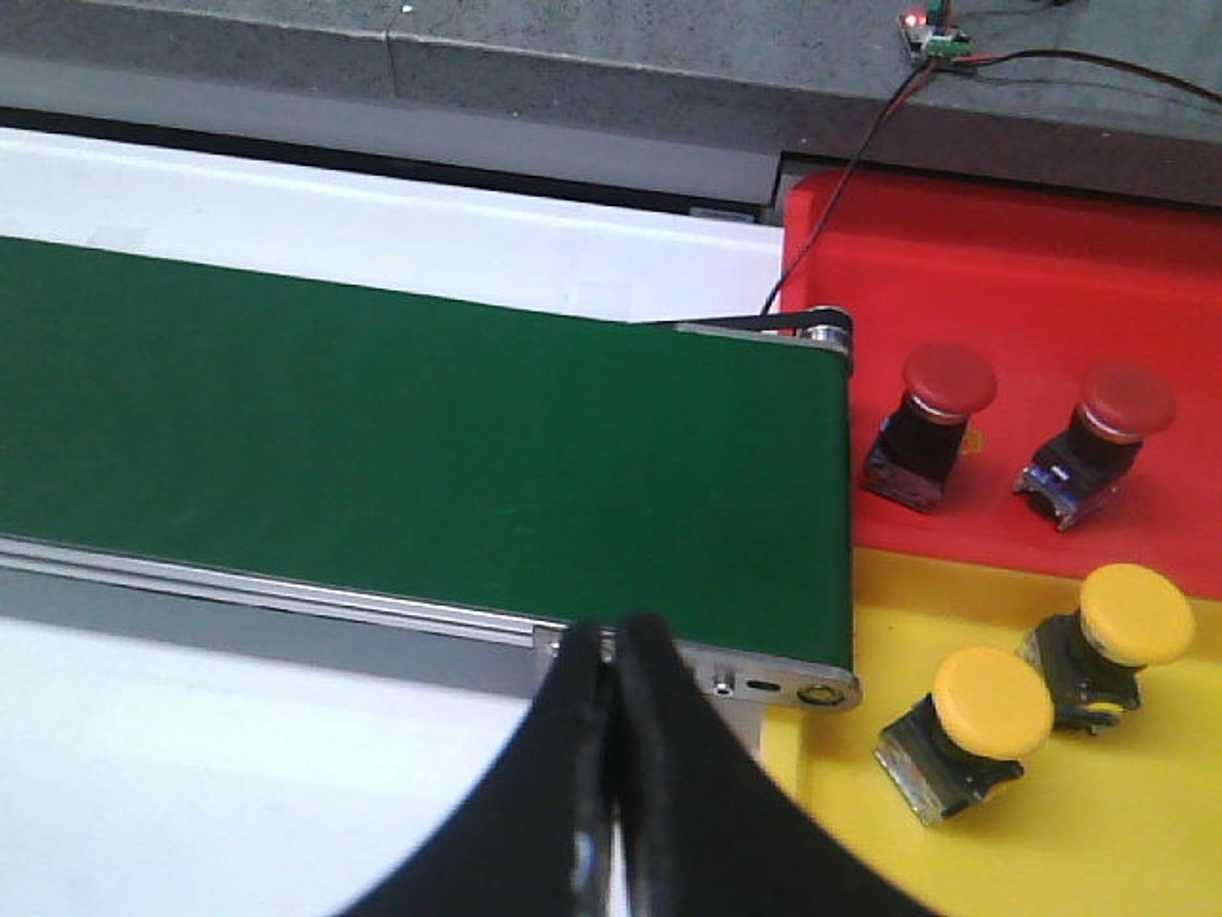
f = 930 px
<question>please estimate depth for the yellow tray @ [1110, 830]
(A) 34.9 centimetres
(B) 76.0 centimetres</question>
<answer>(A) 34.9 centimetres</answer>
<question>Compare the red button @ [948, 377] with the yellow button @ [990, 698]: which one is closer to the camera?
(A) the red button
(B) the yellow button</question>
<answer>(B) the yellow button</answer>
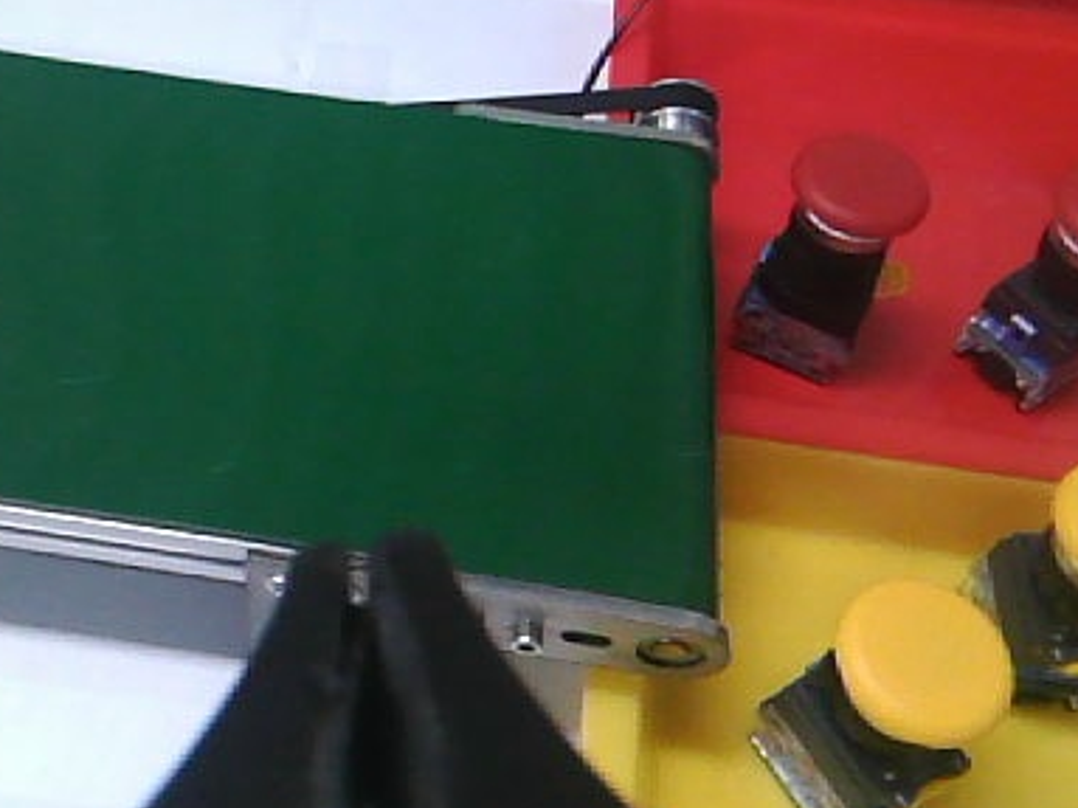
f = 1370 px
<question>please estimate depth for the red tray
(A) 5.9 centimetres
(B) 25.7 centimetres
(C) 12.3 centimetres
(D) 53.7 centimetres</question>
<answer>(D) 53.7 centimetres</answer>
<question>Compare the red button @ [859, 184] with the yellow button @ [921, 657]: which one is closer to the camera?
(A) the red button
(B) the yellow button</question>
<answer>(B) the yellow button</answer>
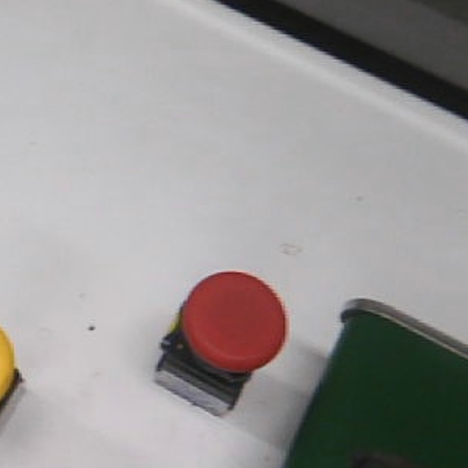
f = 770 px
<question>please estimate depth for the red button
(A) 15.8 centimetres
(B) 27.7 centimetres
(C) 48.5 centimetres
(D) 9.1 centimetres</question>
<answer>(B) 27.7 centimetres</answer>
